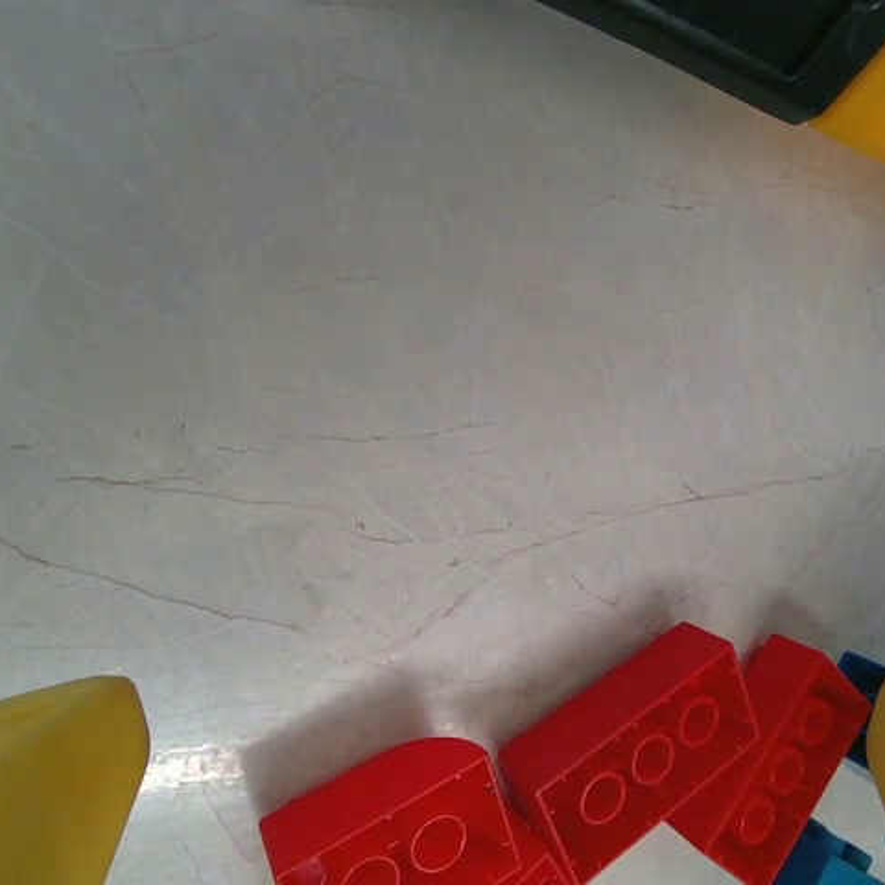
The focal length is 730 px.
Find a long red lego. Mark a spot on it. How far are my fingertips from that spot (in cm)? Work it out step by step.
Where the fingertips would meet: pixel (508, 718), depth ≈ 9.3 cm
Long red lego: pixel (629, 747), depth ≈ 17.6 cm
Forward = object depth − fingertip depth = 17.6 − 9.3 = 8.3 cm
Right of the fingertips ≈ 3.0 cm
Down from the fingertips ≈ 3.9 cm
Total distance = √(forward² + right² + down²) = √(8.3² + 3.0² + 3.9²) = 9.6 cm
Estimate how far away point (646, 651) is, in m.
0.196
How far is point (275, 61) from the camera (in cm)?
14.3
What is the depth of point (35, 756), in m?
0.073
